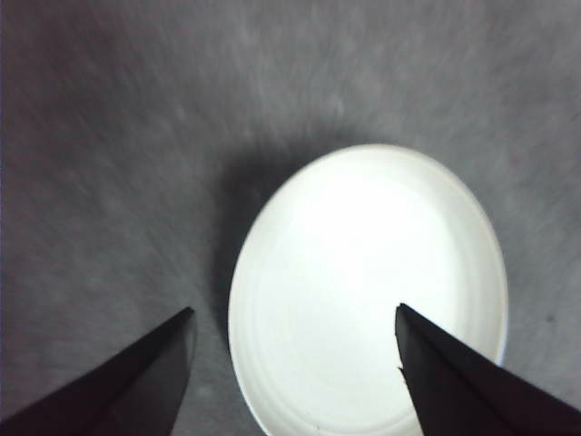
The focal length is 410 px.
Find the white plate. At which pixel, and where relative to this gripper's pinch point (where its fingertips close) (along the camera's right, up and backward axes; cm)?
(363, 292), offset (4.5, -2.1, -16.2)

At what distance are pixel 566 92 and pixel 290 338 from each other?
334mm

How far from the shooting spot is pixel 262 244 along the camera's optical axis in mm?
259

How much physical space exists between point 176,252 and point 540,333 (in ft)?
0.961

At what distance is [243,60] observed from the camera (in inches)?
11.00

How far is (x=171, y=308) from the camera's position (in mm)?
247

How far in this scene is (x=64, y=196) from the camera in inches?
9.29

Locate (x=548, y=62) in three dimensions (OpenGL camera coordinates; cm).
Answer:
(22.6, 14.1, -37.2)

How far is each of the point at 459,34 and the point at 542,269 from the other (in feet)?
0.677

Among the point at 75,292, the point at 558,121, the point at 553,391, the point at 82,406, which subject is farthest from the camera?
the point at 558,121

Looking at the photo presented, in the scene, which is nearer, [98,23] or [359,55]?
[98,23]

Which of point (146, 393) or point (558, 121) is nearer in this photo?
point (146, 393)

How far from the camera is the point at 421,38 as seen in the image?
1.077 ft

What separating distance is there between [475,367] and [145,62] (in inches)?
9.95

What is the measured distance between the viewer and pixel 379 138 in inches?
12.08

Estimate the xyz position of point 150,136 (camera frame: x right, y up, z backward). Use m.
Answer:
(-0.091, 0.050, -0.255)

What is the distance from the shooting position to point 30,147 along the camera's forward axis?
23.4 centimetres

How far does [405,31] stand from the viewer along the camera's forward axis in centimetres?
32.4
